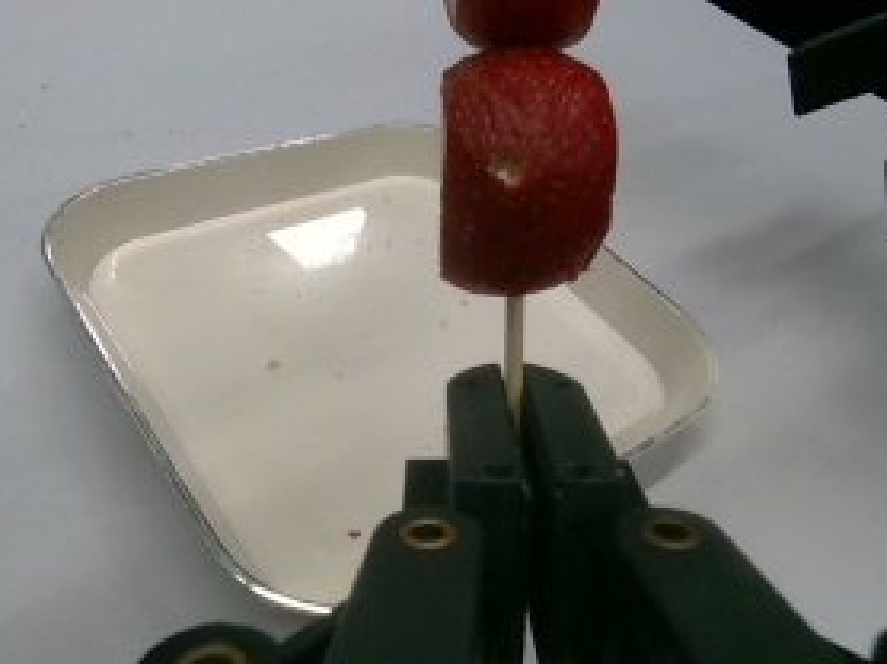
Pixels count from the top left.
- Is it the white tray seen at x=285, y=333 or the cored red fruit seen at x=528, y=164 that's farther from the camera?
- The white tray.
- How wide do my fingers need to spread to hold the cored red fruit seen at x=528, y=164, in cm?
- 2.1 cm.
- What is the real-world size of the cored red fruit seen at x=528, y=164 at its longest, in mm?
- 29 mm.
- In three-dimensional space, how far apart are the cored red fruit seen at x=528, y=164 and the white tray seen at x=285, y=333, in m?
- 0.127 m.
